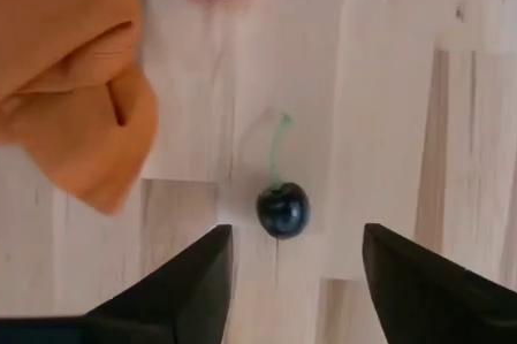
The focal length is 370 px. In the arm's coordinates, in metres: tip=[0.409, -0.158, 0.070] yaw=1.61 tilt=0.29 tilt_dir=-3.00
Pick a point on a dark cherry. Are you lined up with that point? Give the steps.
Dark cherry: at (281, 205)
Going straight down, the gripper lands at: (295, 208)
Error right in the image ≈ -0.006 m
Error up in the image ≈ 0.001 m
Image right, in the arm's axes = (cos(yaw), sin(yaw)) = (cos(1.61), sin(1.61)) = (-0.039, 0.999)
Image up, in the arm's axes = (-sin(yaw), cos(yaw)) = (-0.999, -0.039)
Move = error right · image right + error up · image up = -0.006 · (-0.039, 0.999) + 0.001 · (-0.999, -0.039) = (-0.001, -0.006) m
Target = tip + move = (0.409, -0.158) + (-0.001, -0.006) = (0.408, -0.164) m
Distance to move = √((-0.001)² + (-0.006)²) = 0.006 m
Lined up (within 0.02 m)? 0.006 < 0.02, so yes
